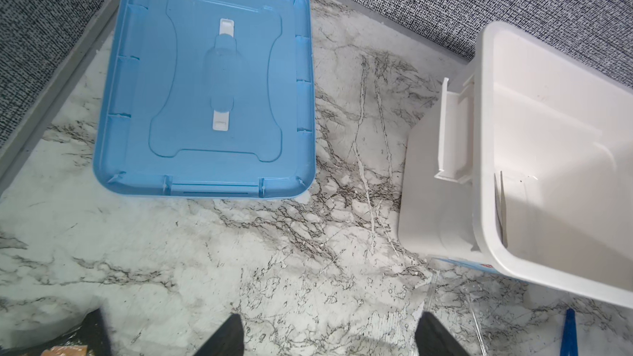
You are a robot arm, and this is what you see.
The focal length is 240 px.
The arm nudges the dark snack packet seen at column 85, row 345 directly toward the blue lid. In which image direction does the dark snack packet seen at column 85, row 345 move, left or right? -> Right.
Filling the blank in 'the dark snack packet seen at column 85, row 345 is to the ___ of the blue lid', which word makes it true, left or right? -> Left.
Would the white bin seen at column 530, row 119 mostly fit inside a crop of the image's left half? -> No.
